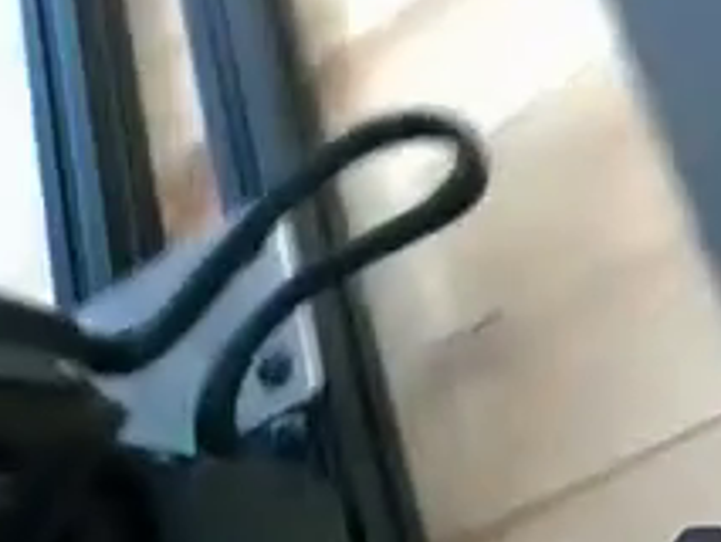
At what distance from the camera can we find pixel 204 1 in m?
0.30

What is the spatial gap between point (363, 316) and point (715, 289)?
8.4 centimetres

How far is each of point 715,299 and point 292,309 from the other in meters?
0.09

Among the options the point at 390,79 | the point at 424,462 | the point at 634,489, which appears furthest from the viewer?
the point at 390,79

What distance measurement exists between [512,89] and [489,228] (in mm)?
34

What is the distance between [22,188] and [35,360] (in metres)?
0.20

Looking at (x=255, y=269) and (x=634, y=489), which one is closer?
(x=634, y=489)

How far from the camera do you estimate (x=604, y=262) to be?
22.6 centimetres

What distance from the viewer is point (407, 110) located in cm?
25.1

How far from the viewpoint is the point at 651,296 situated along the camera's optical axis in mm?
216

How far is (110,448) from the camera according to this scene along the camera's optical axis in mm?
158

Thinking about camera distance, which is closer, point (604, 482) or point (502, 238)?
point (604, 482)

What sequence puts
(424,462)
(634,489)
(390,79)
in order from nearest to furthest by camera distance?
1. (634,489)
2. (424,462)
3. (390,79)

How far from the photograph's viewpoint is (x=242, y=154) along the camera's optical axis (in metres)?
0.28

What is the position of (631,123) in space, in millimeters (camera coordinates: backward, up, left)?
(-233, 32, -58)

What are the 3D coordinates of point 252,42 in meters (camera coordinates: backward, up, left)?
(-0.287, 0.055, 0.024)

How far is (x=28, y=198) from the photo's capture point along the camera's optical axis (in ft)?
1.13

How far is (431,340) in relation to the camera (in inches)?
9.74

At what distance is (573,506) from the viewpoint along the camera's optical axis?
0.696 ft

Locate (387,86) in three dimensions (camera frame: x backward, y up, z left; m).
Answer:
(-0.281, 0.045, -0.008)

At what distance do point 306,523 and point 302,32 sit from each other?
0.511 ft

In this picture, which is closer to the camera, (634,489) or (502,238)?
(634,489)

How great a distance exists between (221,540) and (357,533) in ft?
0.17
